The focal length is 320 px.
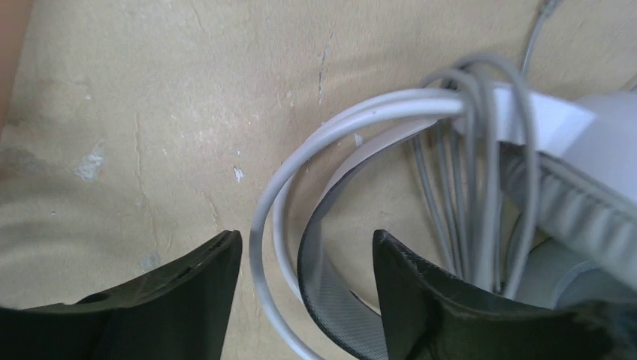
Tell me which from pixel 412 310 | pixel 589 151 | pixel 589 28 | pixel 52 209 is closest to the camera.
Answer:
pixel 412 310

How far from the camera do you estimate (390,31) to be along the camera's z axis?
0.535 ft

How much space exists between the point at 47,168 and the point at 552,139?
0.834 ft

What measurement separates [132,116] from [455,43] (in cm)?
17.8

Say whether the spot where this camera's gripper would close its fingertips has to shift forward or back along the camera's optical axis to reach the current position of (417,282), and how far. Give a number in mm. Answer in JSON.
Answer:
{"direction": "back", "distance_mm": 58}

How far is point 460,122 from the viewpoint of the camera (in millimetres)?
122

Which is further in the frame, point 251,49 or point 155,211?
point 155,211

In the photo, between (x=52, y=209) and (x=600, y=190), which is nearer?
(x=600, y=190)

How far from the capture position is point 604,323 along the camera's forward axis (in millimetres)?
34

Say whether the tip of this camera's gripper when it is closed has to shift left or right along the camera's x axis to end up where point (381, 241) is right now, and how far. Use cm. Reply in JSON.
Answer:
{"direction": "right", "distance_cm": 3.1}

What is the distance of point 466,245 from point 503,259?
2.8 centimetres

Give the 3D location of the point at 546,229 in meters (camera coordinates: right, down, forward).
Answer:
(0.082, 0.017, 0.117)

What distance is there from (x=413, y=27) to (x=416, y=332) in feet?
0.471

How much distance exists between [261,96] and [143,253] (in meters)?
0.125

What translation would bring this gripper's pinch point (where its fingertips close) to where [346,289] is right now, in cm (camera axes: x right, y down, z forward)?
(2.2, 4.2, 5.4)

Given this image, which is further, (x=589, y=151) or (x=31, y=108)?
(x=31, y=108)

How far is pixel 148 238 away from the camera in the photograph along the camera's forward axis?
0.200 metres

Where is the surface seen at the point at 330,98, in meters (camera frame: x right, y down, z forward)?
(0.004, -0.045, 0.173)

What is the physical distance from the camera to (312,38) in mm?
165

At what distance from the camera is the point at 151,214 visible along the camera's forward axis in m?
0.195

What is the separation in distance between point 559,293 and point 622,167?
11.9 centimetres

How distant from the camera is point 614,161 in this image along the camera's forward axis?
0.101 meters

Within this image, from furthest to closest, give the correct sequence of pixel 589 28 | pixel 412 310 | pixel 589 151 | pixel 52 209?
pixel 52 209 > pixel 589 28 > pixel 589 151 > pixel 412 310

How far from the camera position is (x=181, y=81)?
6.78 inches

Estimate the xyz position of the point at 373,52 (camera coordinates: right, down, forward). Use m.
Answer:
(0.026, -0.067, 0.166)

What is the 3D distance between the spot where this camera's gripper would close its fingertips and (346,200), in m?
0.049

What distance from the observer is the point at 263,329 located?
0.218 meters
